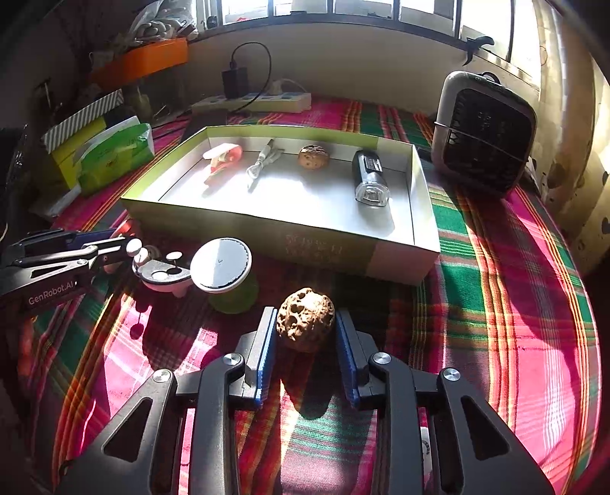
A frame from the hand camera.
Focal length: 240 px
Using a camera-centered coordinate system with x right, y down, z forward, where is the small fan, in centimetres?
(18.8, -12.2, 16.5)
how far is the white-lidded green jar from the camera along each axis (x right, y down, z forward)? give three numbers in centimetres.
(-4.2, 0.6, 11.5)
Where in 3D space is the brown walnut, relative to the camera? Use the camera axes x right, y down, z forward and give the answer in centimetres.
(0.1, 3.0, 10.3)
